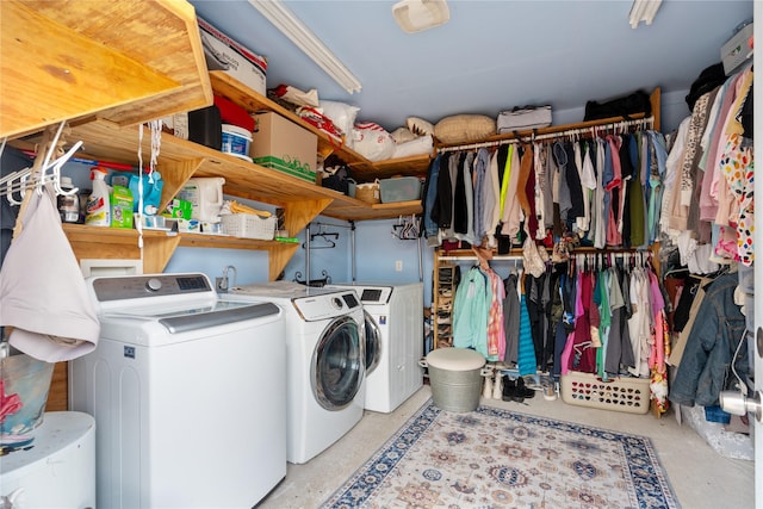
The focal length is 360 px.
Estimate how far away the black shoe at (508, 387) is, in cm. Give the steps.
Edge pixels: (508, 375), (508, 401)
True span parallel to the image plane ≈ 20.4 cm
Apparent span = 401 − 375 = 26 px
Distance from the camera = focal length × true span / apparent span = 360 × 20.4 / 26 = 282.5 cm
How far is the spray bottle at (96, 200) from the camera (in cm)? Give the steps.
Edge pixels: (97, 167), (97, 226)
True span parallel to the image plane ≈ 24.4 cm
Apparent span = 226 − 167 = 59 px
Distance from the camera = focal length × true span / apparent span = 360 × 24.4 / 59 = 148.9 cm
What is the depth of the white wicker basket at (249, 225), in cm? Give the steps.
Edge pixels: (221, 223), (275, 229)
True span parallel to the image plane ≈ 32.1 cm
Apparent span = √((275 − 221)² + (229 − 223)²) = 54 px
Distance from the camera = focal length × true span / apparent span = 360 × 32.1 / 54 = 214.0 cm
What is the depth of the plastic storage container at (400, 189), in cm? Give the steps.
Edge pixels: (379, 191), (422, 187)
True span parallel to the image plane ≈ 37.2 cm
Apparent span = √((422 − 379)² + (191 − 187)²) = 43 px
Distance from the camera = focal length × true span / apparent span = 360 × 37.2 / 43 = 311.4 cm
